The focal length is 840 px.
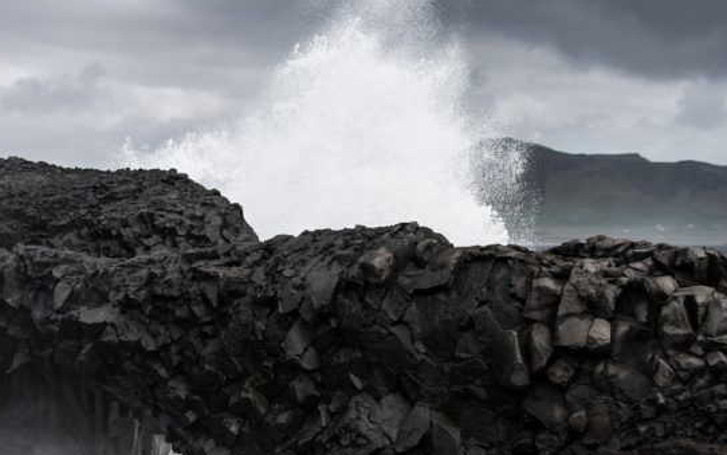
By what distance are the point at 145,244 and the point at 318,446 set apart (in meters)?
4.39

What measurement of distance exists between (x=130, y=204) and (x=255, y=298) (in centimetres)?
413

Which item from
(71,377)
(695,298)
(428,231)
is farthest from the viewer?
(71,377)

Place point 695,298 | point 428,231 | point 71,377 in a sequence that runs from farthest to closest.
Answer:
1. point 71,377
2. point 428,231
3. point 695,298

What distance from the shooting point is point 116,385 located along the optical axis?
30.9 feet

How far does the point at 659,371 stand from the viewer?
7013 mm

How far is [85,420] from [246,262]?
161 inches

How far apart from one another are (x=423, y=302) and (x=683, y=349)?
2.26m

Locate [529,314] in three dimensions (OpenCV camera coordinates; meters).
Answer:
(1.44, 0.76, 7.54)

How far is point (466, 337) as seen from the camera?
7.76m

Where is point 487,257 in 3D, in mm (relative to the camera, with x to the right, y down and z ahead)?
(1143, 273, 7947)

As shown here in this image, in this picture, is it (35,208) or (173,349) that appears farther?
(35,208)

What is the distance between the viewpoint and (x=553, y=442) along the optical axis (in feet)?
24.1

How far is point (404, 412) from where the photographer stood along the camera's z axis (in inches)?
315

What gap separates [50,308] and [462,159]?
64.8 feet

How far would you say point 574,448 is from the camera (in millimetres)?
7254

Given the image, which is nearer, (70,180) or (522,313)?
(522,313)

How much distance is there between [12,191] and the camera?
1208cm

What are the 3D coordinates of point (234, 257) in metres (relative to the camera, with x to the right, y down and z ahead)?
(-1.47, 0.33, 9.46)

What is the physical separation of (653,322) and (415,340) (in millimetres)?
2082

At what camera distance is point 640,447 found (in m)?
6.88

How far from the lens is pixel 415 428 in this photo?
25.7 feet

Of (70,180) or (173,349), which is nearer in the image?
(173,349)
